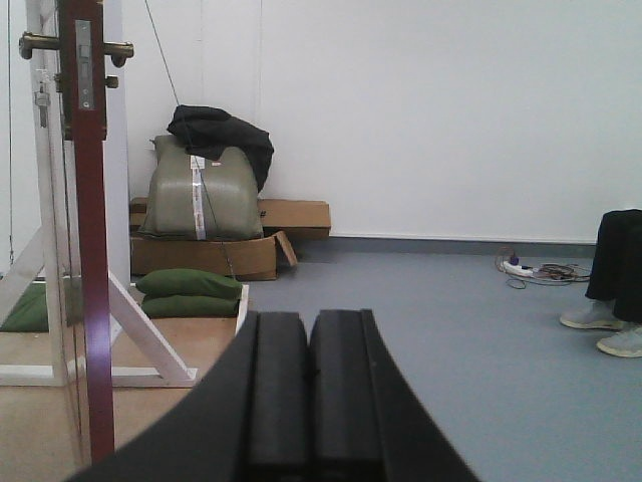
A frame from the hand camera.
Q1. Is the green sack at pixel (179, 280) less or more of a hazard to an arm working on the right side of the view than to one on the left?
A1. less

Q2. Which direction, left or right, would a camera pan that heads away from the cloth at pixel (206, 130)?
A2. right

